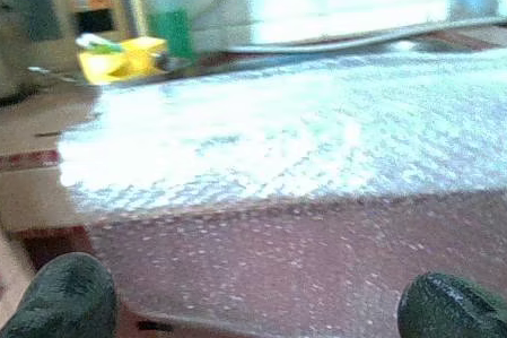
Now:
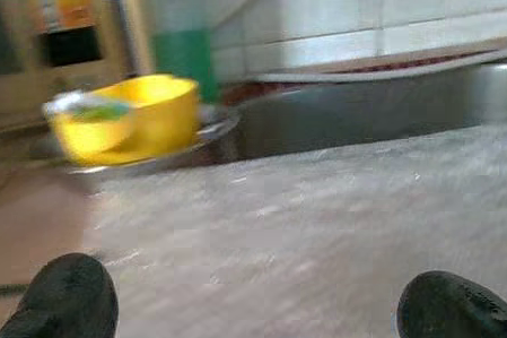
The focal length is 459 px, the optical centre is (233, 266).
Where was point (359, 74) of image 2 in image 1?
[304, 47]
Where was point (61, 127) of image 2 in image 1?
[82, 57]
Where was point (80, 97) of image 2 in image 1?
[93, 38]
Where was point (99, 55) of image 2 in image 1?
[113, 27]
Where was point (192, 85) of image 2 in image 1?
[164, 40]
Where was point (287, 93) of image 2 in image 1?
[249, 60]
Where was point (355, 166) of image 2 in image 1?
[241, 78]
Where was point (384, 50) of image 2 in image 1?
[327, 31]
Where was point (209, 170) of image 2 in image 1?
[167, 85]
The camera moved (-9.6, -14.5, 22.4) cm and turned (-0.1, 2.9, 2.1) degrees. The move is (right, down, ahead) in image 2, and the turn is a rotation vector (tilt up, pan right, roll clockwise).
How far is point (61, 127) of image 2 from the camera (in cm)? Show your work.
Same point in image 1: (82, 57)
Lens distortion: small
Without the rotation = (82, 57) rotated by (0.1, -2.9, -2.1) degrees = (48, 58)
Disparity in y = 58 - 127 = -69 px
Pixels from centre = 58 - 266 = -208 px
Depth = (focal length · move down - pixels from centre · move ahead) / disparity = (459 · (-14.5) - (-208) · 22.4) / (-69) = (-6655.5 - (-4659.2)) / (-69) = -1996.3 / (-69) = 28.9 cm
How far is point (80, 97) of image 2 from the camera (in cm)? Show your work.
Same point in image 1: (93, 38)
Lens distortion: small
Without the rotation = (93, 38) rotated by (0.1, -2.9, -2.1) degrees = (59, 39)
Disparity in y = 39 - 97 = -58 px
Pixels from centre = 39 - 266 = -227 px
Depth = (focal length · move down - pixels from centre · move ahead) / disparity = (459 · (-14.5) - (-227) · 22.4) / (-58) = (-6655.5 - (-5084.8)) / (-58) = -1570.7 / (-58) = 27.1 cm
